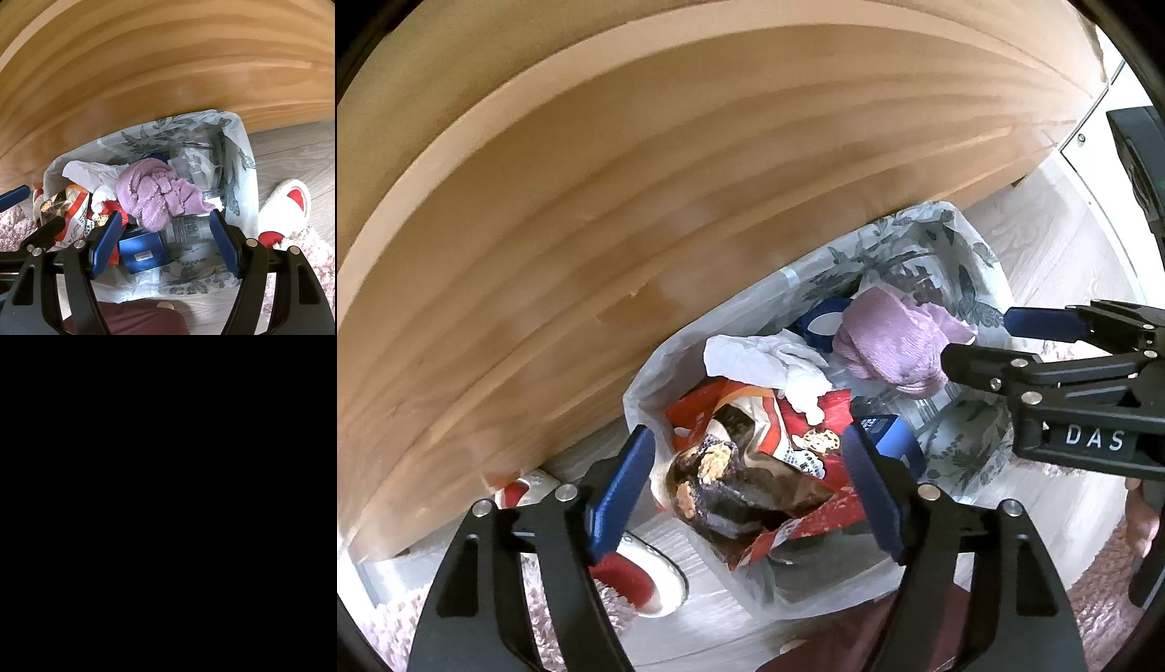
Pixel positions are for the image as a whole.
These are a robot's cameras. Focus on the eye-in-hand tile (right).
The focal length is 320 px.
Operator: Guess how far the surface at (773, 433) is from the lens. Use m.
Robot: 0.159 meters
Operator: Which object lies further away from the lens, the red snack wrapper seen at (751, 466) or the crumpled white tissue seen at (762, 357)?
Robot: the crumpled white tissue
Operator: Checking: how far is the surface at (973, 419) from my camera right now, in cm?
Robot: 22.8 centimeters
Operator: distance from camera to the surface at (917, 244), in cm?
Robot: 20.4 centimeters
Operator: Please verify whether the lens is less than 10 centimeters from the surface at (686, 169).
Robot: yes
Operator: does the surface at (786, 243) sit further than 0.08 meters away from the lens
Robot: yes
